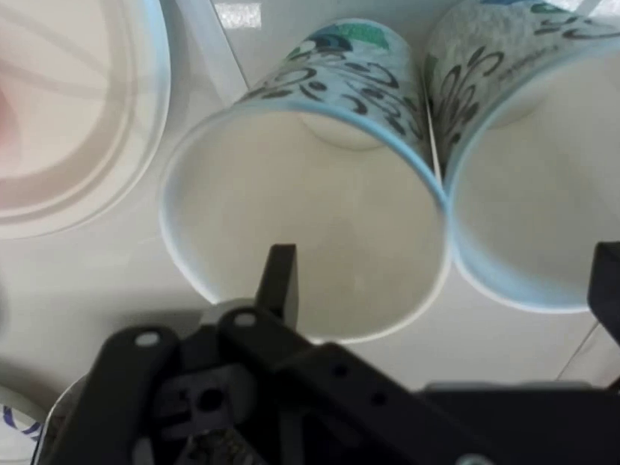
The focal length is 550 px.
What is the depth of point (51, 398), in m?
0.393
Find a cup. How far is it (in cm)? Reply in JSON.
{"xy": [598, 119], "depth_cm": 20.2}
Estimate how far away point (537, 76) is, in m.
0.133
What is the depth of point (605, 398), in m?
0.093
